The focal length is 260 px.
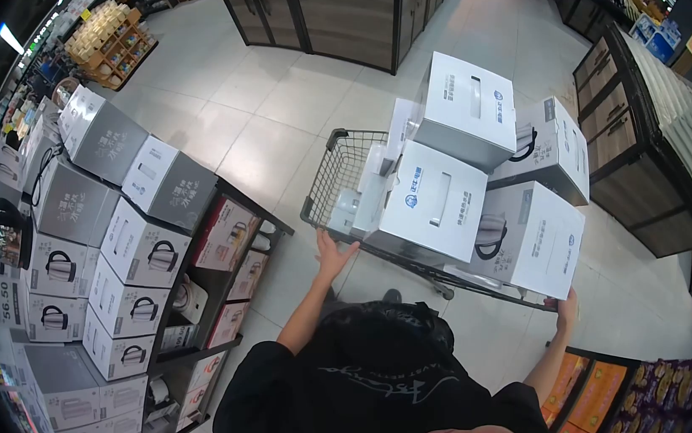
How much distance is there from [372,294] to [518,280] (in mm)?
1106

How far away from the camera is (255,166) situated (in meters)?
1.810

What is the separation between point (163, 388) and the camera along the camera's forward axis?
3.012ft

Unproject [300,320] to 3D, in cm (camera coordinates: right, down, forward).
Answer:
(-9.4, 21.4, 50.3)

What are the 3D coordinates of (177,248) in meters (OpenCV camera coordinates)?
(-0.507, 0.094, 0.656)

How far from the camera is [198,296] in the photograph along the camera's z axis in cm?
102.8

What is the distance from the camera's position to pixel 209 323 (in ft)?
3.417

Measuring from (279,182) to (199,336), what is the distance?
112.0cm

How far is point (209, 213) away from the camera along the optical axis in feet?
2.557

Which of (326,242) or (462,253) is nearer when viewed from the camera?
(462,253)

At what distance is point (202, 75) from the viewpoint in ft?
7.311

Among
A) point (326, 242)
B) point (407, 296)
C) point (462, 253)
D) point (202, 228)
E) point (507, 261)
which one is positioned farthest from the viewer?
point (407, 296)

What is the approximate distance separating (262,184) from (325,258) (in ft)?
4.150

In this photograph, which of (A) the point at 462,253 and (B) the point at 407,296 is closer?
(A) the point at 462,253

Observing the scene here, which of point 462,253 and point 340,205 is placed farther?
point 340,205

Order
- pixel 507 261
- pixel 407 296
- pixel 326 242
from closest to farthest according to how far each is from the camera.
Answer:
pixel 507 261
pixel 326 242
pixel 407 296

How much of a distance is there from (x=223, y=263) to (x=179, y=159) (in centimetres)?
52.6

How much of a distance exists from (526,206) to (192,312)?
4.330ft

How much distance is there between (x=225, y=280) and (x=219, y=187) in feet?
1.595

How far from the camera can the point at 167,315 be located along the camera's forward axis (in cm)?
72.3

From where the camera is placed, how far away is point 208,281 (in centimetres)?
101.6

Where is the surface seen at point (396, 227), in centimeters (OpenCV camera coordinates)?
(8.5, 1.9, 43.2)

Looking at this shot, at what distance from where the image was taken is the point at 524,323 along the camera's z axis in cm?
126.5
